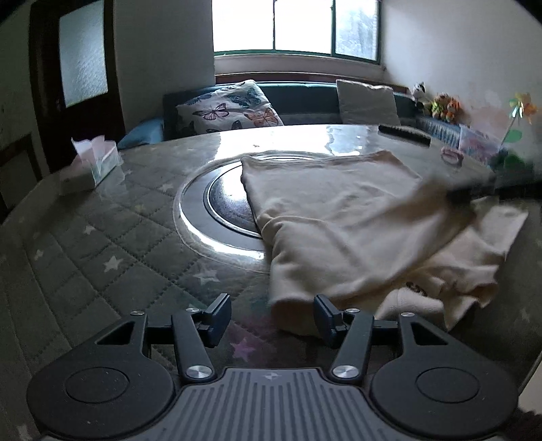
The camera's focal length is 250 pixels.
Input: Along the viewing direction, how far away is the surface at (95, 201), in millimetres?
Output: 334 millimetres
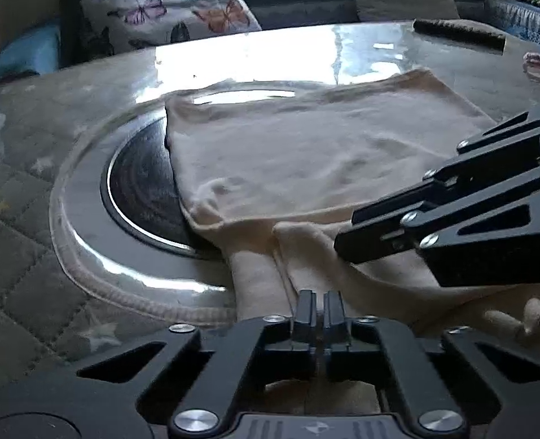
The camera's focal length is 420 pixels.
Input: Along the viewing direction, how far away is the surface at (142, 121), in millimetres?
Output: 391 millimetres
